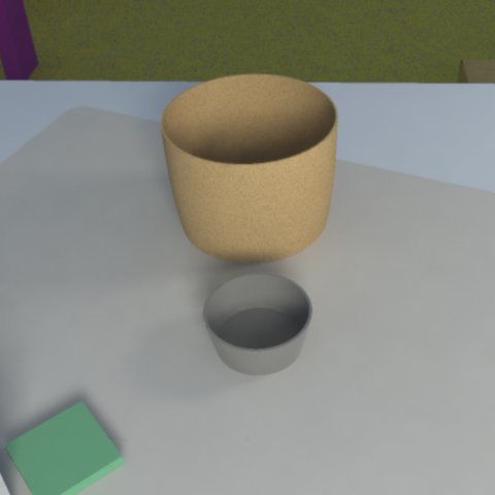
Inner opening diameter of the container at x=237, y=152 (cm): 12.5
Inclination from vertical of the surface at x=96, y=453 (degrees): 90
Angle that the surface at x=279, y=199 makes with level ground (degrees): 88
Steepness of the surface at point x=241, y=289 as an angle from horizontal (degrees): 80
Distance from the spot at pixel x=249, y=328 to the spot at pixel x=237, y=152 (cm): 18.6
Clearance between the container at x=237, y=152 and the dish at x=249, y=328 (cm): 3.9
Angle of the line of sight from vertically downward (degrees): 50
